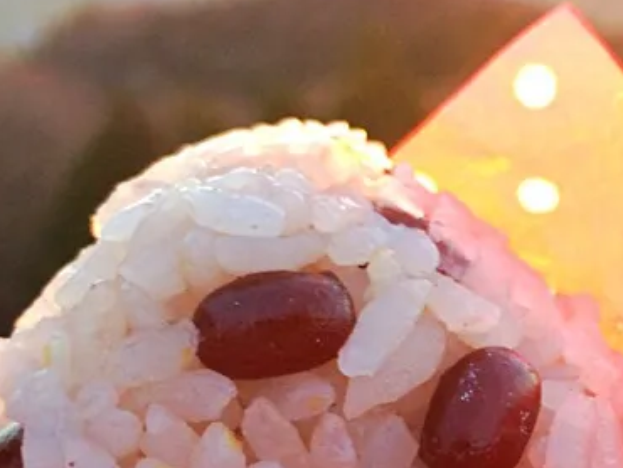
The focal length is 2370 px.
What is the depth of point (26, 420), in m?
0.192
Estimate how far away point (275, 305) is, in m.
0.187
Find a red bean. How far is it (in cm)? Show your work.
Position in the image: (273, 324)
Edge pixels: (199, 339), (354, 308)
Size in the image = sqrt((354 - 199)^2 + (339 - 308)^2) = 158 px
Actual size: about 1.2 cm
Distance = focal length * actual size / size in the image = 2370 * 1.2 / 158 = 18.0 cm
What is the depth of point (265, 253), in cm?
19.0
